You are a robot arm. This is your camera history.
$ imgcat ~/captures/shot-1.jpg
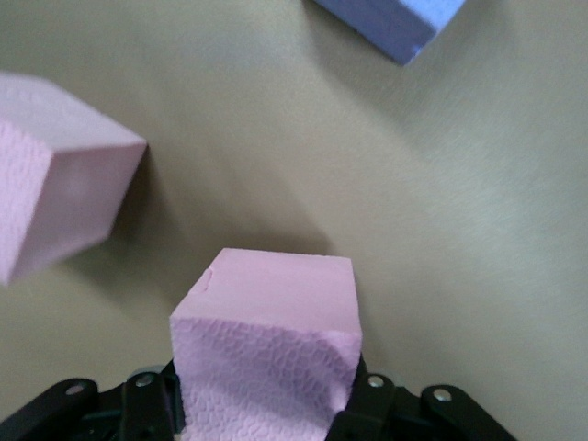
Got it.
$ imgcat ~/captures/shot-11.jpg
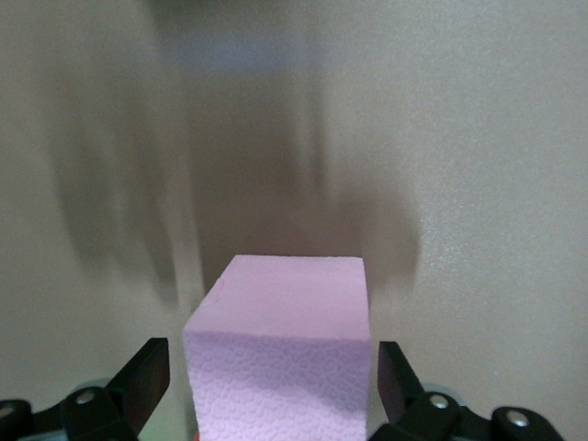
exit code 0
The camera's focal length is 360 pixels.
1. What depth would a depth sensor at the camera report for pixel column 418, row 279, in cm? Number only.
16.1
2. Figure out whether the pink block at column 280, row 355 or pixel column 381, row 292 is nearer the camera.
pink block at column 280, row 355
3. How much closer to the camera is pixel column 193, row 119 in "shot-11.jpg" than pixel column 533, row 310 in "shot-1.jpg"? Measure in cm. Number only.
3.0
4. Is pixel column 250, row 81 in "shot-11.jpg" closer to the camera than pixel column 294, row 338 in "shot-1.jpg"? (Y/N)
N
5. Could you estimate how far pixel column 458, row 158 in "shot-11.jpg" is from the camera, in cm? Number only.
14.3
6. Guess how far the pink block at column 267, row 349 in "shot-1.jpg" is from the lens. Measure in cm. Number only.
11.0
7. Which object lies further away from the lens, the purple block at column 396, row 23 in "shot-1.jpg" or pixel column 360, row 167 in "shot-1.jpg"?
pixel column 360, row 167 in "shot-1.jpg"
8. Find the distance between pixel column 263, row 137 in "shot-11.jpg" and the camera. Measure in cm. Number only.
14.9
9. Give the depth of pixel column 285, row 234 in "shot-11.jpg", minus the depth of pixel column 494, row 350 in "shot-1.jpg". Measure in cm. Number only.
-2.7
